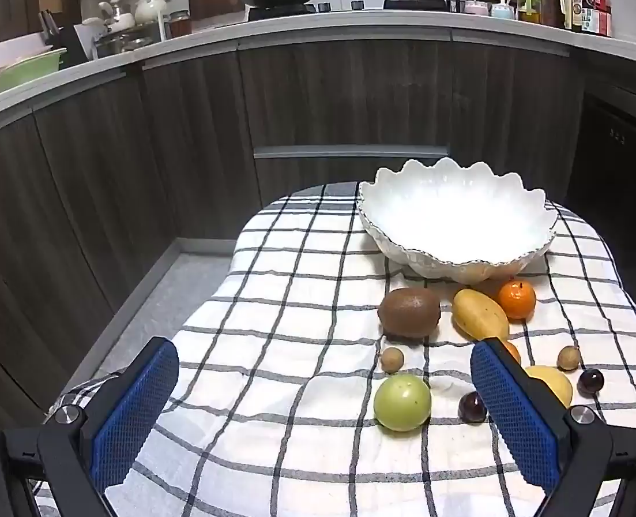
The picture puts the white scalloped bowl located at (456, 217) at a depth of 53.5 cm.
The picture puts the green apple located at (402, 403) at a depth of 25.6 cm.
The picture puts the spot at (577, 4) at a depth of 66.5 cm.
The picture puts the mango located at (480, 313) at a depth of 33.6 cm.
The picture puts the kiwi located at (410, 312) at a depth of 33.7 cm.
